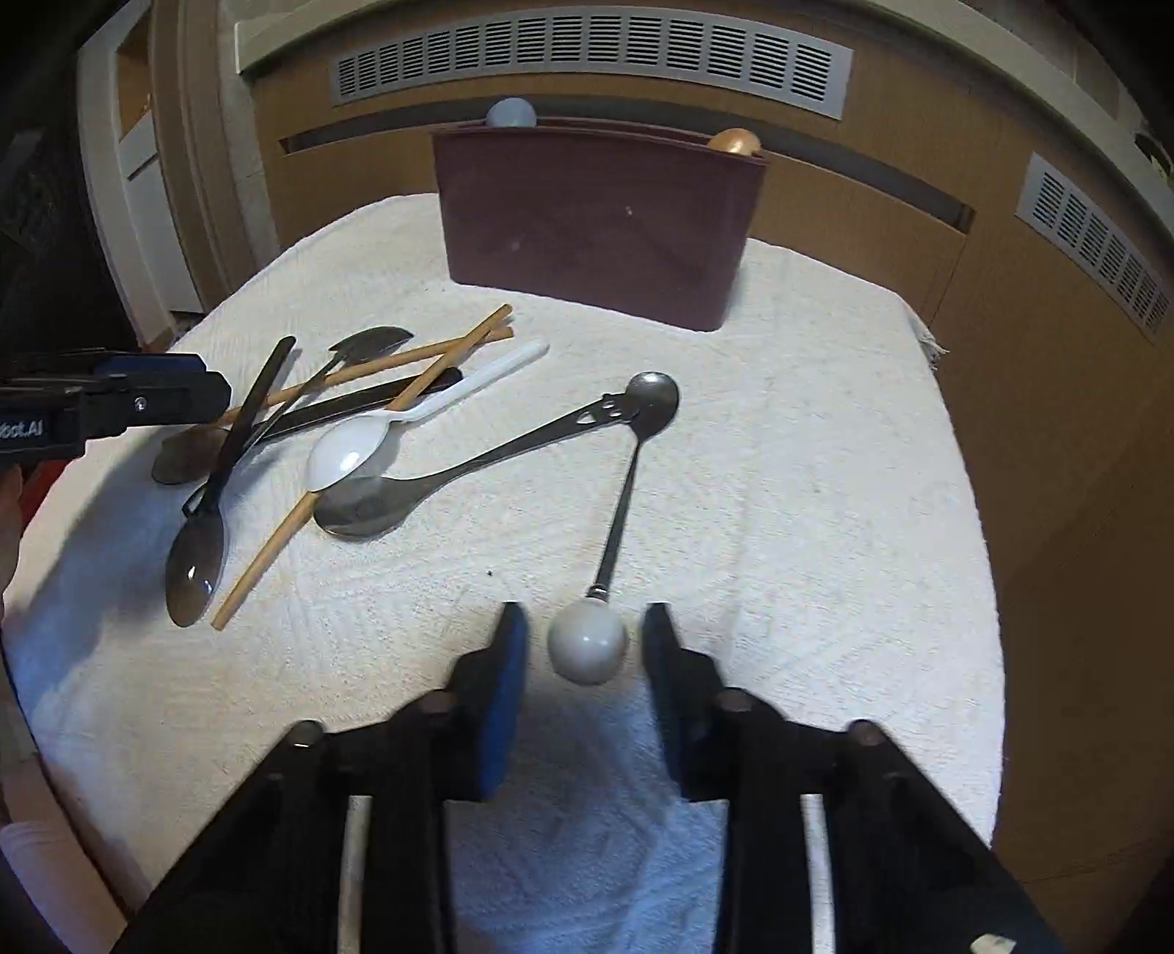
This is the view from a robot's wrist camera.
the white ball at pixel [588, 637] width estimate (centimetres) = 2
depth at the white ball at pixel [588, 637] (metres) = 0.11
